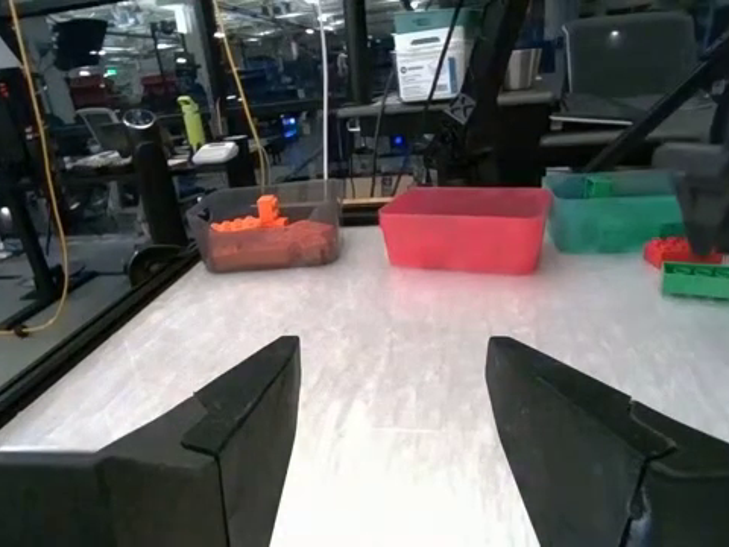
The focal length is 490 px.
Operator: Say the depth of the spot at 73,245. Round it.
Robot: around 347 centimeters
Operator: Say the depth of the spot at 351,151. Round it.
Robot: around 113 centimeters
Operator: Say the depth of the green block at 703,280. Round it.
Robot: around 46 centimeters
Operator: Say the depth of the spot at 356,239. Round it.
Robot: around 71 centimeters
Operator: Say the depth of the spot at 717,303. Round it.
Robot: around 46 centimeters
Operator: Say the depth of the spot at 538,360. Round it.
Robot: around 9 centimeters
